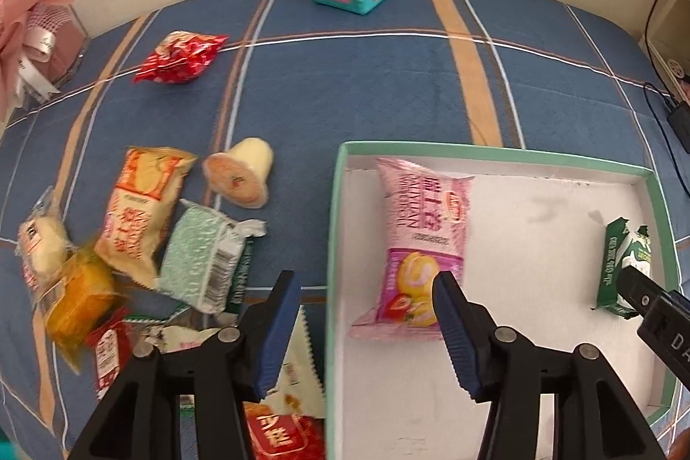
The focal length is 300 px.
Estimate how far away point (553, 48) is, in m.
0.26
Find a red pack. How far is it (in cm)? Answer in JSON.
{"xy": [288, 447], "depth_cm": 13.0}
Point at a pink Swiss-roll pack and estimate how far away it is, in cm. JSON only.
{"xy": [421, 236], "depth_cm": 14.9}
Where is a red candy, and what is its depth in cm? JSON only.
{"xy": [178, 55], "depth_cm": 19.8}
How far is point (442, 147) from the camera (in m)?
0.18
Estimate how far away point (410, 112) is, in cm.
22.0
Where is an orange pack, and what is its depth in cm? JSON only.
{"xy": [141, 202], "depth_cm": 16.2}
